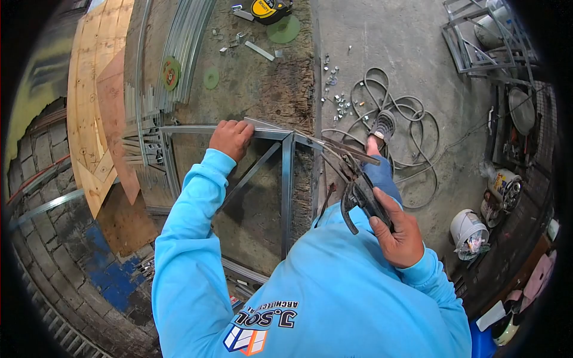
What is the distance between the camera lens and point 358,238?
1.072 ft

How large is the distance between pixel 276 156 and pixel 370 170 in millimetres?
359

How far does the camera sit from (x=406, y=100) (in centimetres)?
86.6

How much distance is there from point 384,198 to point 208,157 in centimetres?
35.4

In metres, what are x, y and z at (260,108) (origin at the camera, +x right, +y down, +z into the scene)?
(-0.070, -0.188, 0.468)

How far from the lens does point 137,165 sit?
82.0cm

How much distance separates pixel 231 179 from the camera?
0.597 meters

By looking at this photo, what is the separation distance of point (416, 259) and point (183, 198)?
17.08 inches

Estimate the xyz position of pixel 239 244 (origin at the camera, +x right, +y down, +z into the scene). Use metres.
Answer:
(-0.197, 0.285, 0.726)

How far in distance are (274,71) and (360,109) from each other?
769mm

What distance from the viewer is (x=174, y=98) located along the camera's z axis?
1.726ft

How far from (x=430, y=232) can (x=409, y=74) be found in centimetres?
115.0

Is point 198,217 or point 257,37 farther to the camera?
point 257,37

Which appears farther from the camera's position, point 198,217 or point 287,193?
point 287,193

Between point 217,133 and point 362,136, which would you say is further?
point 362,136

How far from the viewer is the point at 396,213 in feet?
0.761

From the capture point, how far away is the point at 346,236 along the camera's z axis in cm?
33.8

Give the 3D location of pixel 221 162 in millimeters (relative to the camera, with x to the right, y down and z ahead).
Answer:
(-140, -32, 382)

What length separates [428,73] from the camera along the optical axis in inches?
28.26

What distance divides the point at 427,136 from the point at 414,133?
96 millimetres

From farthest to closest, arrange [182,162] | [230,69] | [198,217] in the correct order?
[182,162] > [230,69] > [198,217]

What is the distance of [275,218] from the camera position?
1.948 feet

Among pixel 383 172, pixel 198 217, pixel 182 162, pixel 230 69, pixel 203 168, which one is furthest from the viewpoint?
pixel 182 162
